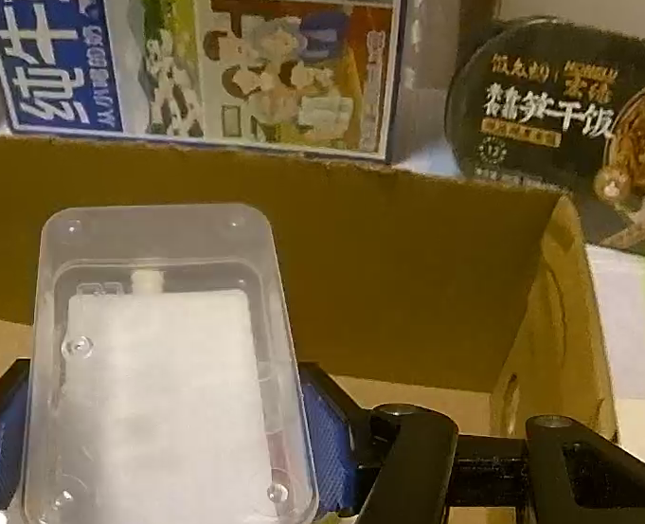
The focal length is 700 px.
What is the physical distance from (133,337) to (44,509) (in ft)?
0.130

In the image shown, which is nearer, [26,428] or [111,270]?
[26,428]

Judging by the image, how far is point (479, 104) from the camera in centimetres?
41.2

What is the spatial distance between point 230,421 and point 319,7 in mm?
323

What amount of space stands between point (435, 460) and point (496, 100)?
1.159 feet

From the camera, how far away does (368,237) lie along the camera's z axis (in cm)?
28.4

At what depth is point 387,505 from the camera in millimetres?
77

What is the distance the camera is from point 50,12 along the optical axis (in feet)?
1.326

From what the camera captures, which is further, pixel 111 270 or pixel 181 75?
pixel 181 75

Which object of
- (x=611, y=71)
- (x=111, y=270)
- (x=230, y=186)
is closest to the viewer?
(x=111, y=270)

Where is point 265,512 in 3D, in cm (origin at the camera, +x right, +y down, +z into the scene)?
(-0.8, 4.2, 11.5)

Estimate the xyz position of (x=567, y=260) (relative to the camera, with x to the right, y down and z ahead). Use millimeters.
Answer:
(88, 0, 244)

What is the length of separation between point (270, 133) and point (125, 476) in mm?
365

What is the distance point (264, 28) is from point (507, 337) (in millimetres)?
230

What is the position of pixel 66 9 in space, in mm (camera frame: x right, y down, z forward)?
(-155, -158, 402)

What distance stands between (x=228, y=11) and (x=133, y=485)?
34.3 cm

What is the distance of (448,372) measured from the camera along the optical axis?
334 mm

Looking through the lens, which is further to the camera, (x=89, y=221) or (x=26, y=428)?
(x=89, y=221)

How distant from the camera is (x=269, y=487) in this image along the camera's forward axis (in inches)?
4.66

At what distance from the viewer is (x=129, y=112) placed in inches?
17.90

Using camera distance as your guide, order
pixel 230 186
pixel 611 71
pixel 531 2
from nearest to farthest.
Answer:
pixel 230 186 < pixel 611 71 < pixel 531 2

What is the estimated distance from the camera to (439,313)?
30.7cm

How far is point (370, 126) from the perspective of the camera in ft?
1.478
